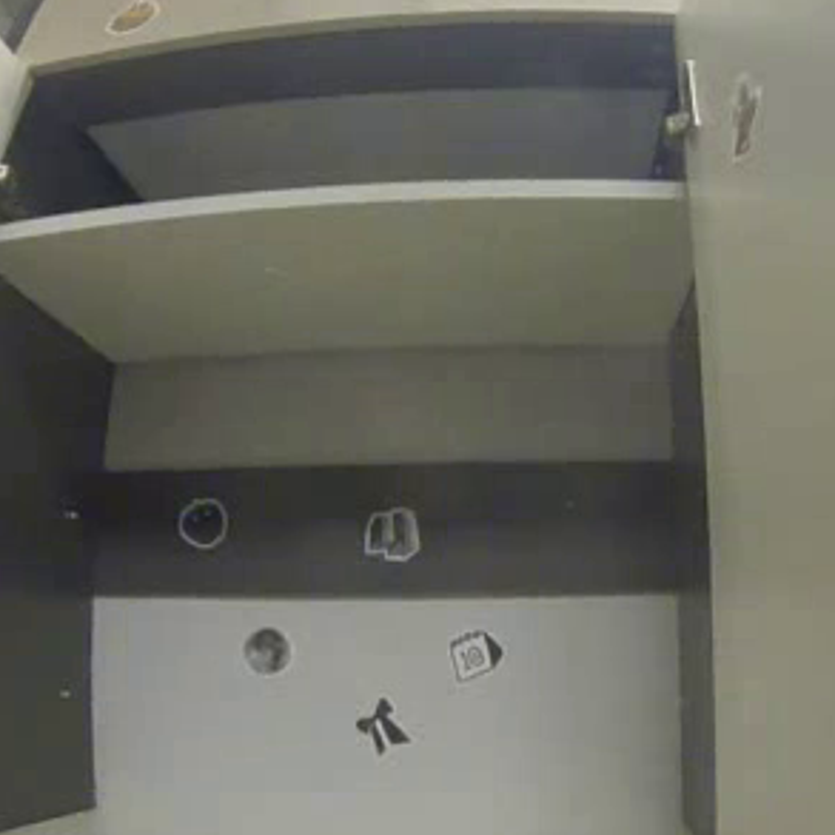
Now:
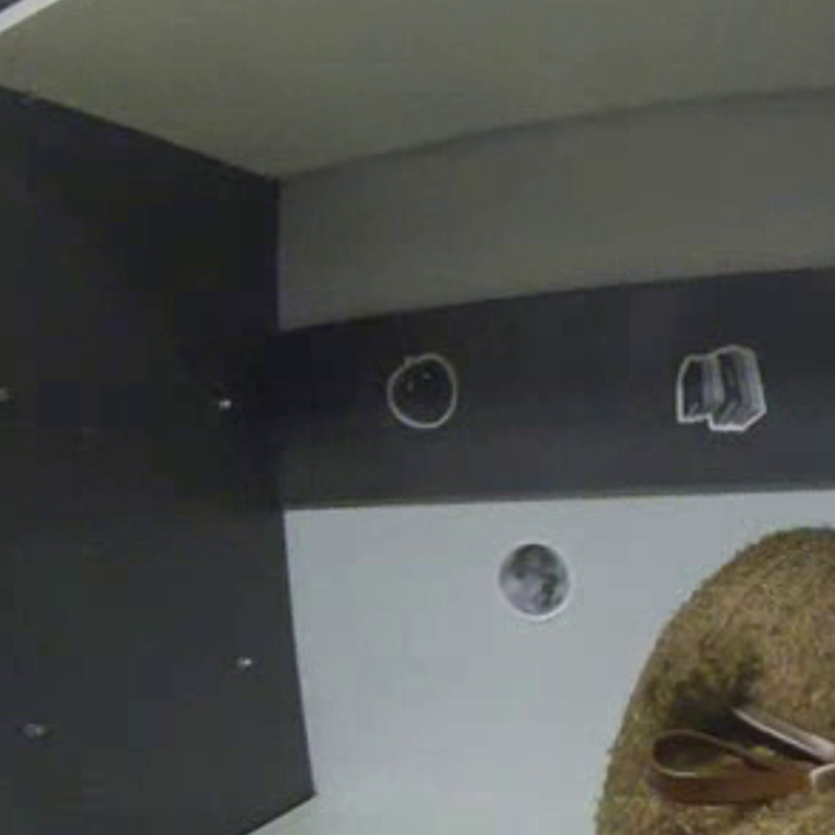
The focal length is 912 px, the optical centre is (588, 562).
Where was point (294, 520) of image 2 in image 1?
[101, 603]
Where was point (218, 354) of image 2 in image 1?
[68, 480]
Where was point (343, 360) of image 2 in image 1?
[150, 496]
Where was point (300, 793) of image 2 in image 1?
[86, 801]
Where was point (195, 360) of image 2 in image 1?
[59, 481]
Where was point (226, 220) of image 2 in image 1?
[87, 386]
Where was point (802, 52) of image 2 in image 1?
[464, 328]
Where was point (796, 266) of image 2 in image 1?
[443, 460]
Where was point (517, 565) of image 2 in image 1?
[256, 641]
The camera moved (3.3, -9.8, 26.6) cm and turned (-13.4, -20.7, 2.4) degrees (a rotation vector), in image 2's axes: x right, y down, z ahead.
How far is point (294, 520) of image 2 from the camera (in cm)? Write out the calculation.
Match in image 1: (101, 603)
Lens distortion: too large to triangulate
Estimated depth ≈ 52.6 cm
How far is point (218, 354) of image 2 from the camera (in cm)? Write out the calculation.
Match in image 1: (68, 480)
Lens distortion: too large to triangulate
Estimated depth ≈ 46.5 cm
